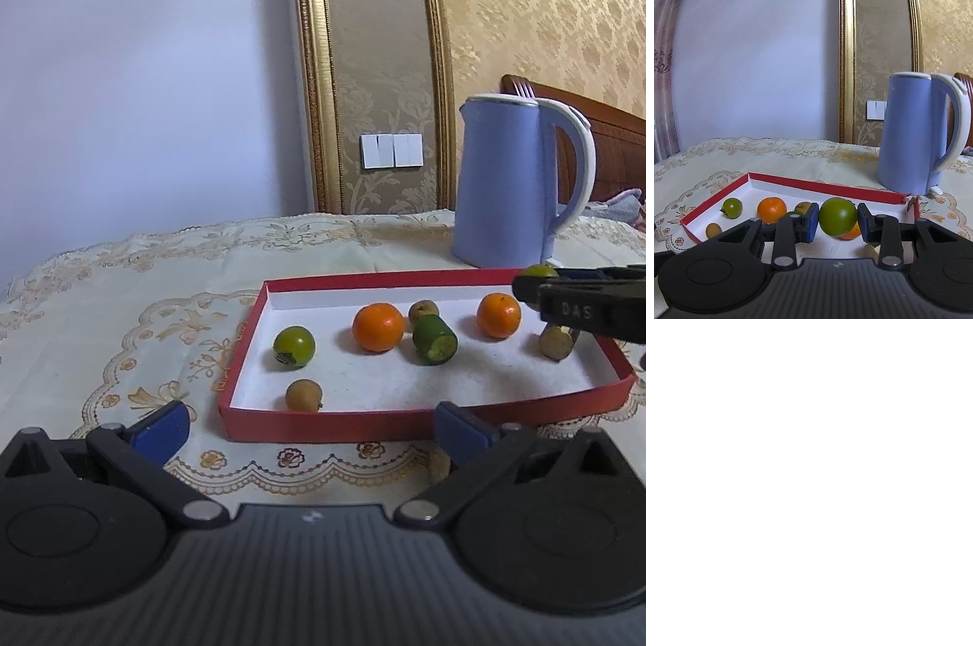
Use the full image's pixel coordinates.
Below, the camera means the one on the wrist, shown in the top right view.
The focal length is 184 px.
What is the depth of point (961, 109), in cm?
22.8
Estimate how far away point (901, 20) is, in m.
0.671
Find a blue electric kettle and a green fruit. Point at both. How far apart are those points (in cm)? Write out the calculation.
Blue electric kettle: at (913, 132), depth ≈ 30.6 cm
Green fruit: at (838, 216), depth ≈ 12.6 cm
Gap in the image plane ≈ 16.4 cm
Depth gap = 30.6 - 12.6 = 18.0 cm
Distance = √(gap in the image plane² + depth gap²) = √(16.4² + 18.0²) = 24.4 cm
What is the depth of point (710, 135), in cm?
100.1
